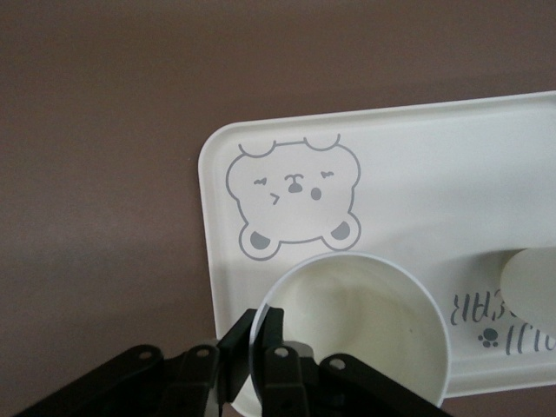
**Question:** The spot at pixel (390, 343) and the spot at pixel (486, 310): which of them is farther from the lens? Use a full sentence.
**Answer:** Of the spot at pixel (390, 343) and the spot at pixel (486, 310), the one sitting further away is the spot at pixel (486, 310).

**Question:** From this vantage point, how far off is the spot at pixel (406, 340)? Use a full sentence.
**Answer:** The distance between the lens and the spot at pixel (406, 340) is 0.163 metres.

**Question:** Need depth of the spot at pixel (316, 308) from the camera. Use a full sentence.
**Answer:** The image puts the spot at pixel (316, 308) at a depth of 0.215 metres.

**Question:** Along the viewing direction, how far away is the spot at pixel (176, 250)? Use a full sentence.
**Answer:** In this image, the depth of the spot at pixel (176, 250) is roughly 0.258 metres.

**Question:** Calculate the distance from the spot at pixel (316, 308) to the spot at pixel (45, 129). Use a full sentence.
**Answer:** The real-world distance between the spot at pixel (316, 308) and the spot at pixel (45, 129) is approximately 0.244 metres.

